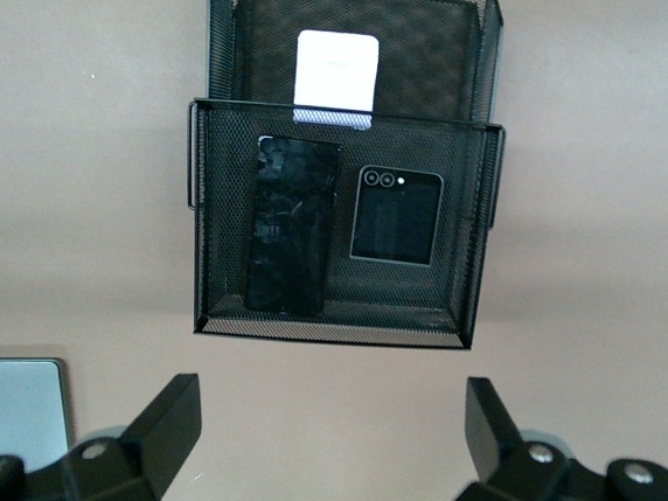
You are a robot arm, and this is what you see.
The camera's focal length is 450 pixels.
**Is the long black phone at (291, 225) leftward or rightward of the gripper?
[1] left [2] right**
1

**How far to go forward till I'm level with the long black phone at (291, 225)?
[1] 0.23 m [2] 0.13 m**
1

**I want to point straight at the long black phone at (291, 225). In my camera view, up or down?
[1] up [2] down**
1

